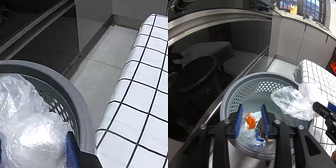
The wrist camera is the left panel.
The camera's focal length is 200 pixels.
**the spot at [125, 132] further from lens than the spot at [33, 9]
Return JSON.**
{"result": false}

**Which is at a greater distance from the camera, the spot at [84, 79] or the spot at [51, 87]? Return JSON.**
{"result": "spot at [84, 79]"}

**Let me know the depth of the spot at [107, 121]. Answer in centimeters. Return JSON.**
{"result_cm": 23.0}

**Find the distance between the spot at [121, 166] and the camera. Answer in centimeters. Return JSON.**
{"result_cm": 18.9}

**Has the spot at [147, 102] got more than 10 centimetres of space between it and the camera? Return JSON.**
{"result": true}

**What is the Euclidean distance between the spot at [121, 166] and the spot at [84, 79]? Answer in centimeters. Return JSON.**
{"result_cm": 72.9}

**What distance separates the spot at [107, 121] from the spot at [33, 9]? Answer in centimeters. Return JSON.**
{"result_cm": 41.9}

